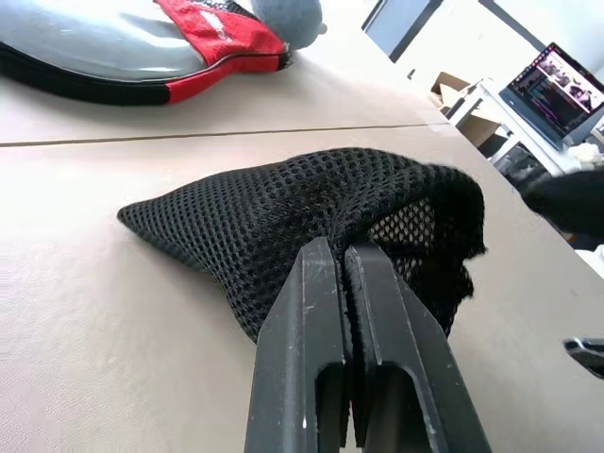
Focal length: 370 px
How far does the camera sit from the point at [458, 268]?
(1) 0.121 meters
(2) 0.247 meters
(1) 0.121 meters
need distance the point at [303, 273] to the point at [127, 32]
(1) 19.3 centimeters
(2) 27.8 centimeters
(2) 27.8 centimeters
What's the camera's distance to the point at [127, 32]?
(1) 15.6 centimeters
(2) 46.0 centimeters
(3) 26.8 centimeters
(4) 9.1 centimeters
(3) 26.8 centimeters
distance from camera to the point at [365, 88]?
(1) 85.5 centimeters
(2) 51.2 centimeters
(2) 51.2 centimeters
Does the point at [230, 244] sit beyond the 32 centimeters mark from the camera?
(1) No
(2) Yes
(1) No
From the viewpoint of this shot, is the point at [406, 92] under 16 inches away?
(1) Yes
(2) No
(2) No
